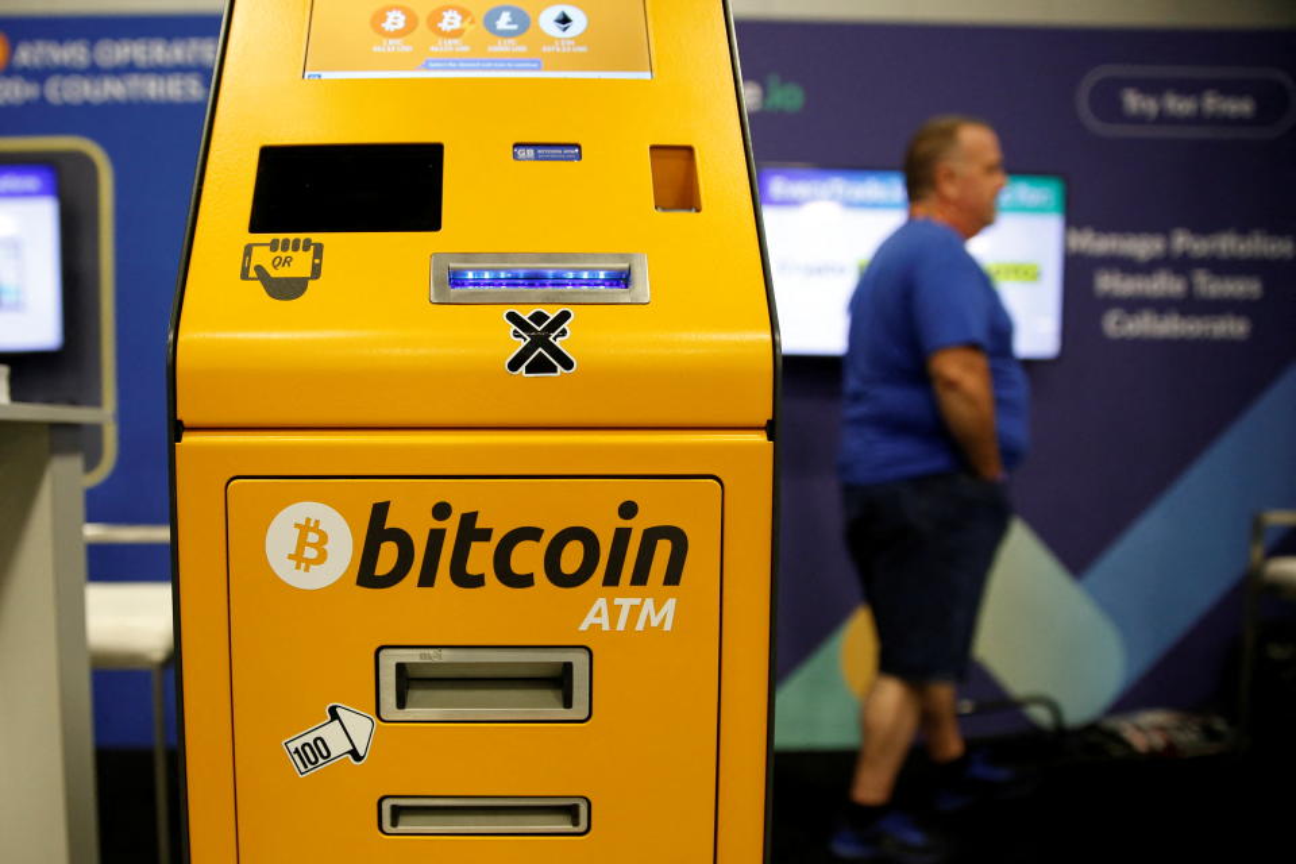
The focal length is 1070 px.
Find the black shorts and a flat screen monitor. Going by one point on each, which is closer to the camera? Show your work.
Black shorts: pixel (926, 566), depth ≈ 243.2 cm
Flat screen monitor: pixel (867, 215), depth ≈ 323.6 cm
Comparison: 243.2 < 323.6
Closer to the camera: black shorts
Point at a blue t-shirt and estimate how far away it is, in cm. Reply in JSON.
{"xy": [898, 354], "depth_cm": 246.3}
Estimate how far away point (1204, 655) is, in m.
3.496
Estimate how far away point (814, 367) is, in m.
3.338
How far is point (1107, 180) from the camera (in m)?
3.384
